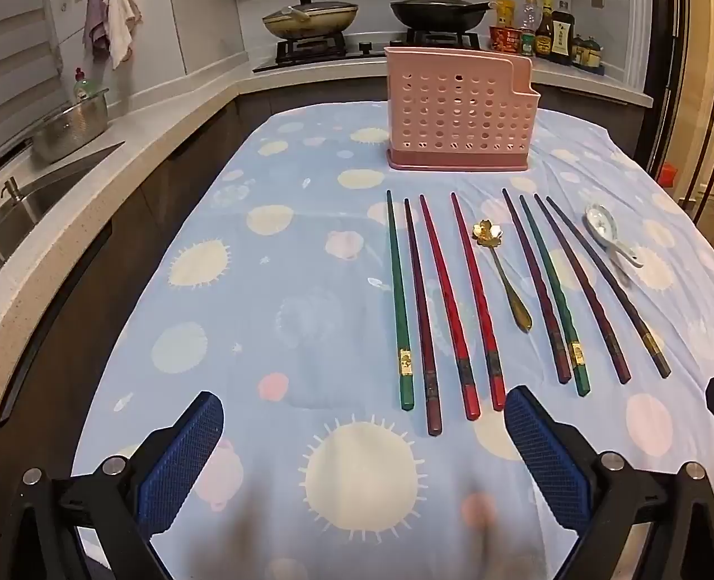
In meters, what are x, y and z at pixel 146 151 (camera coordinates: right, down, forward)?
(-0.326, -0.213, 0.430)

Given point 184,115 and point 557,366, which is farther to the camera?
point 184,115

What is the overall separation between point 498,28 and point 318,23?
70.2 cm

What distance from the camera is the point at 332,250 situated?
0.298m

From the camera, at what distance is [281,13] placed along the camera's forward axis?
80.6cm

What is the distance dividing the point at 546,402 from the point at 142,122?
0.867m

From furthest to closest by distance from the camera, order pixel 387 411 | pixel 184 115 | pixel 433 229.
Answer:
pixel 184 115 > pixel 433 229 > pixel 387 411

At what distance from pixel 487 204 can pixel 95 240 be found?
462 mm

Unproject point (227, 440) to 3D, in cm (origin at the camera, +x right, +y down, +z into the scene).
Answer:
(-7.8, 9.0, 18.3)

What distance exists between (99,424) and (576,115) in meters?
1.249

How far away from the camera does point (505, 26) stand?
1018 millimetres

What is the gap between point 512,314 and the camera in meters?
0.235

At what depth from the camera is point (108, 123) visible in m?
0.753

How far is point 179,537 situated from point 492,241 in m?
0.322

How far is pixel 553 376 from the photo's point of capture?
0.639ft

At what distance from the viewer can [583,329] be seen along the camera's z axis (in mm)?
218

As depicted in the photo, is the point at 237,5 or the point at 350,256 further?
the point at 237,5

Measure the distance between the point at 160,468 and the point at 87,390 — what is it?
375 millimetres

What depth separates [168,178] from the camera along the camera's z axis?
0.523 metres

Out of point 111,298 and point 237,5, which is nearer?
point 111,298

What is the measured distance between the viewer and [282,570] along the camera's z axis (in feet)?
0.417

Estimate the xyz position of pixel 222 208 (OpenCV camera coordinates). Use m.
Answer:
(-0.154, -0.093, 0.367)

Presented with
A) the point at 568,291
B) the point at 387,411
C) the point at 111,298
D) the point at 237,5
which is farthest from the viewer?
the point at 237,5
